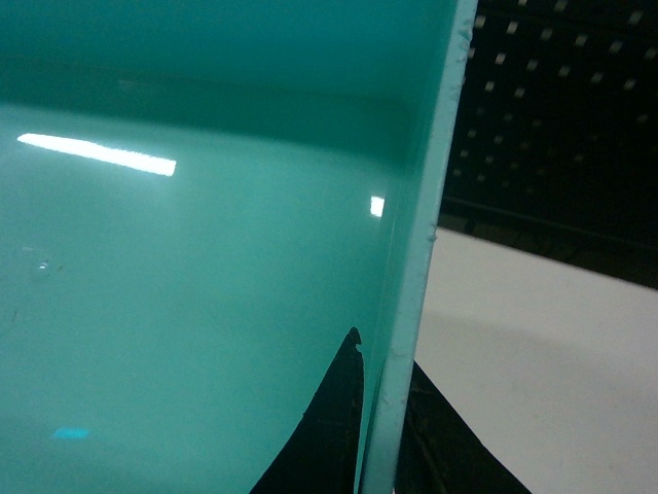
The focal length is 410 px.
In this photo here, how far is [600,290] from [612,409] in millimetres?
104

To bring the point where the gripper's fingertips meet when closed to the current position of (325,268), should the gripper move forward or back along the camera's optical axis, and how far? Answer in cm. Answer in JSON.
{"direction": "forward", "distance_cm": 7.4}

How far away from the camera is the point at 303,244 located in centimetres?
17.8

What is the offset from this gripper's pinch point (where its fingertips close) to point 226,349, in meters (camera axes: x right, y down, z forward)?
(-0.054, 0.016, 0.068)

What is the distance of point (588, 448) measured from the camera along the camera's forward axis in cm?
24.9

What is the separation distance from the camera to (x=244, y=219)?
0.601 ft

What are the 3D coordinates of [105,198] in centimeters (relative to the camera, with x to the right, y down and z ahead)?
(-10.9, -2.7, 19.3)

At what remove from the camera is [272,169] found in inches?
7.40

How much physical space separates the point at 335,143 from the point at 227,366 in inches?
4.26

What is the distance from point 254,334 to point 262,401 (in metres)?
0.03

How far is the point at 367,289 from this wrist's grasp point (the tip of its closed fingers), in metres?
0.07

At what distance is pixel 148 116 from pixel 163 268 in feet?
0.26

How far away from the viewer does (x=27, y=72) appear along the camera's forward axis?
0.21 metres

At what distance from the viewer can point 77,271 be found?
0.18 meters

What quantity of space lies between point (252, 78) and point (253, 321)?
0.371 ft

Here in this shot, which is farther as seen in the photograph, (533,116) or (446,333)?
(533,116)

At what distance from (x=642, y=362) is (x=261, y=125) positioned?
29.2 cm

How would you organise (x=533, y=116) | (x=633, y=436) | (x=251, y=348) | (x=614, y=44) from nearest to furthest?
(x=251, y=348)
(x=633, y=436)
(x=614, y=44)
(x=533, y=116)

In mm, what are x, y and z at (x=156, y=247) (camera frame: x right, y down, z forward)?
(-80, -4, 184)

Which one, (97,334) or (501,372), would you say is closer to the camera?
(97,334)

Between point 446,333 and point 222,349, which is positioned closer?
point 222,349

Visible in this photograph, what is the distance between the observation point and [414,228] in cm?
7.3

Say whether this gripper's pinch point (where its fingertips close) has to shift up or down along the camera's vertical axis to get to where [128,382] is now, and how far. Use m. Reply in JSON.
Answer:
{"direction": "down", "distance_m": 0.029}

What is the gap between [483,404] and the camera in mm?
261

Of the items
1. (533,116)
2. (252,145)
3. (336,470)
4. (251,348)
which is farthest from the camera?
(533,116)

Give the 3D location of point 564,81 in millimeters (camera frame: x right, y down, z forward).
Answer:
(279, -213, 499)

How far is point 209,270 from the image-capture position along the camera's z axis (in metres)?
0.18
